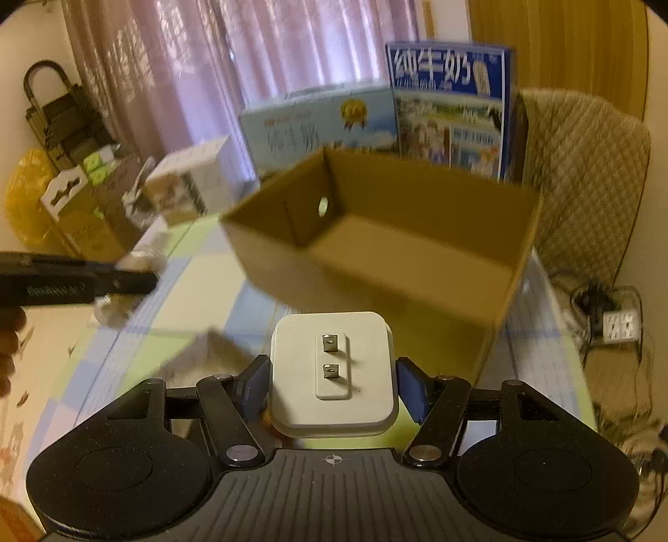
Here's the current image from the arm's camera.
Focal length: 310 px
depth of point <410, 108>
[cm]
=> Approximately 50.6 centimeters.
Range to point <598, 265> in cm?
=> About 64.5 centimeters from the camera.
How far does the camera sit from point <121, 468> in cm?
=> Around 4.3 centimeters.
Depth to point <146, 79>, please. [cm]
=> 115.5 centimeters or so.
Guess how far point <193, 168> is from the lens. [cm]
=> About 54.7 centimeters from the camera.
What's the depth of point <572, 120> in this frame in cm?
=> Roughly 44.2 centimeters from the viewpoint.
Estimate the camera's range to point <529, 99>. [cm]
=> Somewhere near 44.0 centimeters.
Give the 3D distance separating point <146, 79> and point <410, 108>. [cm]
=> Roughly 152.2 centimeters.
